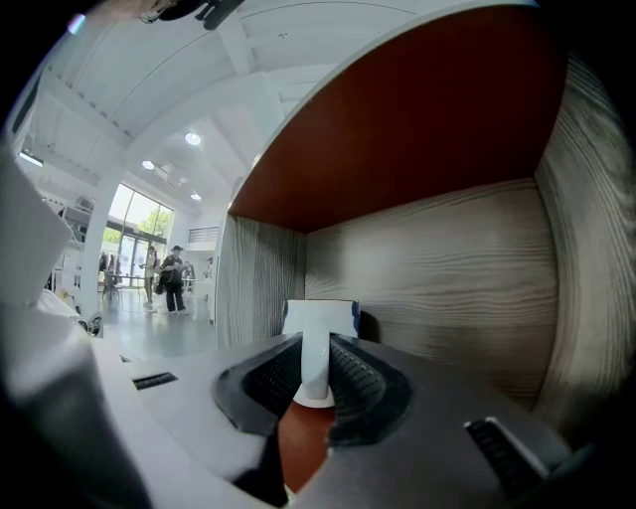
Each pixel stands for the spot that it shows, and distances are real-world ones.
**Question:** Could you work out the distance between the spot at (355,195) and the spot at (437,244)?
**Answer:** 8.8 centimeters

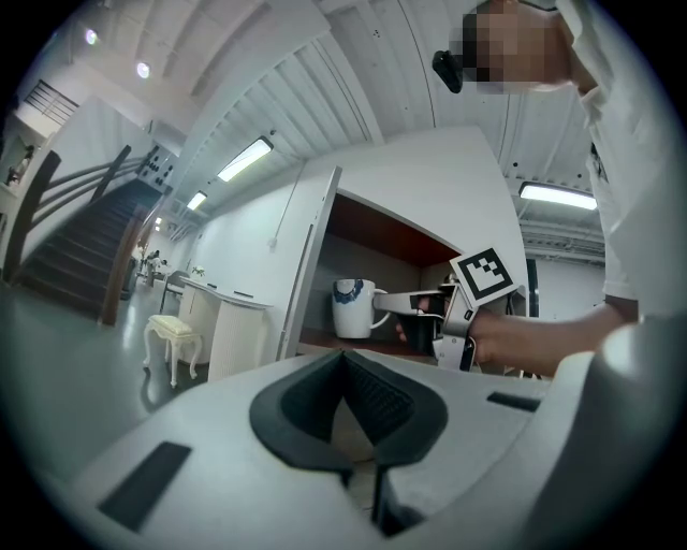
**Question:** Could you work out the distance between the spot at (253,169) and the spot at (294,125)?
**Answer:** 115.7 centimeters

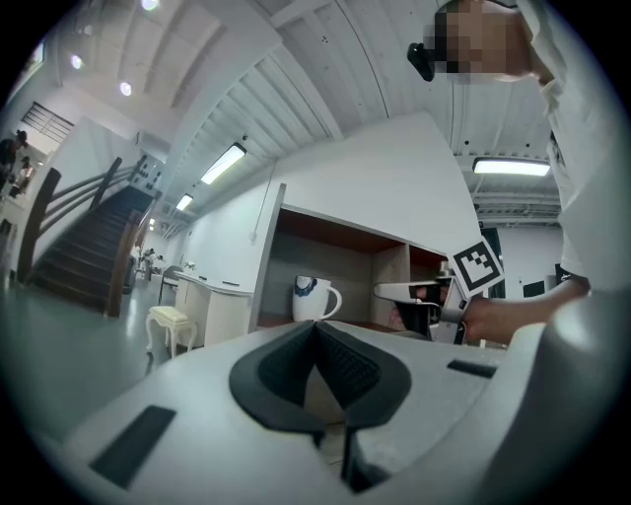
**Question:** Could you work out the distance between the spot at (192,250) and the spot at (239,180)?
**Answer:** 206.6 centimeters

